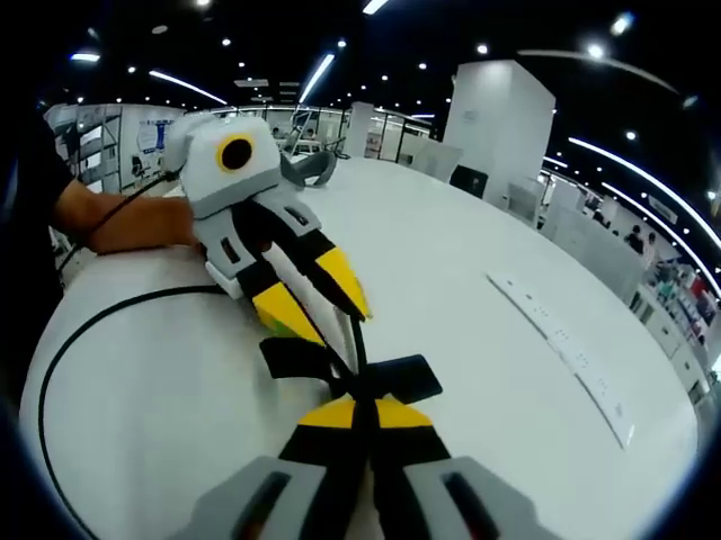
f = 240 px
Distance between the spot at pixel 192,181 and the spot at pixel 487,447 please
[cm] Round it.
25

For the log: distance between the spot at pixel 487,116 and the spot at pixel 525,275 in cm? Round it.
271

From where the camera sits, does the spot at pixel 487,116 lie nearer than the spot at pixel 195,178?
Nope

Camera distance of the spot at pixel 192,181 in cm? Round it.
11

How far is the spot at pixel 201,447 from me, looking through this camera in cm? Round it.
8

Let me know the depth of the spot at pixel 496,186. [cm] Round it.
223

Depth of the spot at pixel 487,447 from the viewer in cm? Round it.
11

